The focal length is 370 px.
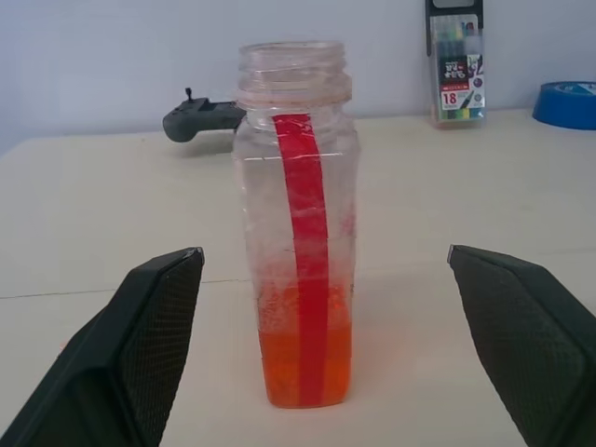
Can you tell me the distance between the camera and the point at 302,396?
6.69 inches

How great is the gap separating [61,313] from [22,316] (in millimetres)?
26

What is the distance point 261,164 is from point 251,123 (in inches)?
0.63

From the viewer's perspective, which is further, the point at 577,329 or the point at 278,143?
the point at 278,143

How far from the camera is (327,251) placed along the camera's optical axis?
133 millimetres

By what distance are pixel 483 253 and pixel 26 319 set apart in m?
0.274

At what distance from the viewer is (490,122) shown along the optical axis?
553 mm

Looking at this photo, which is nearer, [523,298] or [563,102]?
[523,298]

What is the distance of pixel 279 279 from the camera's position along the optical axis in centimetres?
13.8

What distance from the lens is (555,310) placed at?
0.212 feet

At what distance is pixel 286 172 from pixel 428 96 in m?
0.552

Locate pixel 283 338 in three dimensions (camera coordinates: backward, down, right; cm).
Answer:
(-15.2, 4.7, -0.6)

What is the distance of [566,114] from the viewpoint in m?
0.512

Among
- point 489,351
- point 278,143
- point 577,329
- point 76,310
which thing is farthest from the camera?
point 76,310

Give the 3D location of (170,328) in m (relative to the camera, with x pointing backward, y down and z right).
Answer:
(-0.076, 0.022, -0.027)

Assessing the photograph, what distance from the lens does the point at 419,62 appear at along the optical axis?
56.8 centimetres

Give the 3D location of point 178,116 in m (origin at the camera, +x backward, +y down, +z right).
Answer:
(-0.458, -0.135, -0.150)

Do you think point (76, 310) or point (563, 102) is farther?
point (563, 102)

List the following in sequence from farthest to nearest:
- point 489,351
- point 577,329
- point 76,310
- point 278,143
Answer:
point 76,310, point 278,143, point 489,351, point 577,329

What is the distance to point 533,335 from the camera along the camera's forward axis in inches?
2.67

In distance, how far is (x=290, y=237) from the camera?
0.128 meters

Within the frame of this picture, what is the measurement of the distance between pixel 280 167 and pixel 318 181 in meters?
0.013

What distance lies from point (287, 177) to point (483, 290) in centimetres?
6.5
